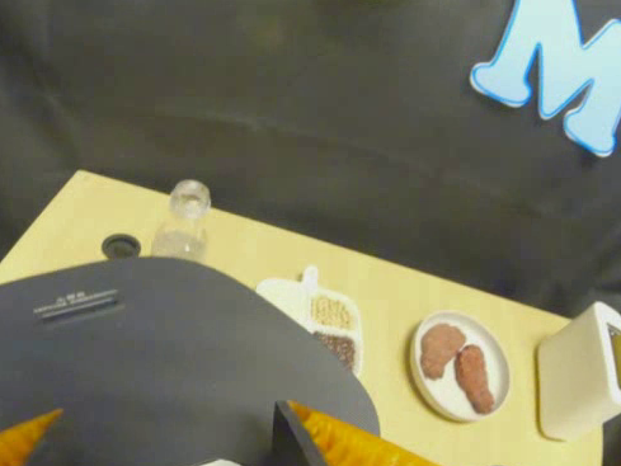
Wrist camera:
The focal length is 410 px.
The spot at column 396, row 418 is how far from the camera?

About 50.0 centimetres.

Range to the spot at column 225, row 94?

About 57.5 centimetres.

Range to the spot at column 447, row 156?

About 67.9 centimetres.

